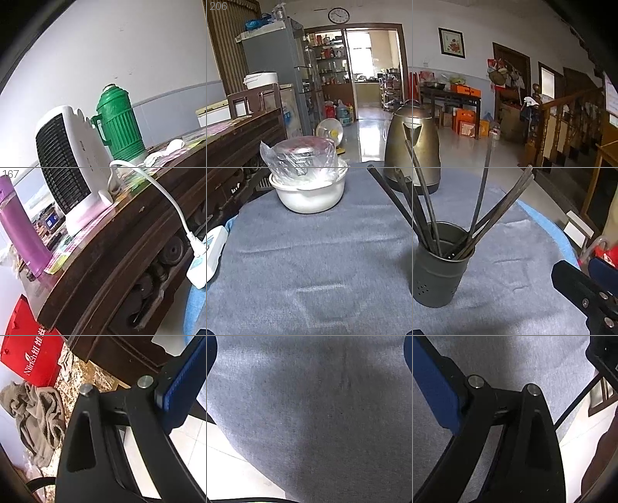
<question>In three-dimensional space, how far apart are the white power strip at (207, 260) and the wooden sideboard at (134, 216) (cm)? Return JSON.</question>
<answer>{"value_cm": 15.9}</answer>
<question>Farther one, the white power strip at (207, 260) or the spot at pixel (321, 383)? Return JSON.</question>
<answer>{"value": "white power strip at (207, 260)"}</answer>
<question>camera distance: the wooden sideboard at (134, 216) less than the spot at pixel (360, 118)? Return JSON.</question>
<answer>{"value": true}</answer>
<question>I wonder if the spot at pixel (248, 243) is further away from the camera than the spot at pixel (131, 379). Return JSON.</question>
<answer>{"value": true}</answer>
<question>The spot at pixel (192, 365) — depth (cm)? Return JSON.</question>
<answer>{"value_cm": 8.2}</answer>
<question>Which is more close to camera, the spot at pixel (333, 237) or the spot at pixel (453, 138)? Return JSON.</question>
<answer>{"value": "spot at pixel (333, 237)"}</answer>
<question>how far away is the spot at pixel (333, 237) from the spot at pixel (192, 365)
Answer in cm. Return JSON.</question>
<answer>{"value_cm": 40.2}</answer>
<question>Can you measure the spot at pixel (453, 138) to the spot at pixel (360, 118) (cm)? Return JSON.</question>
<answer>{"value_cm": 177.8}</answer>
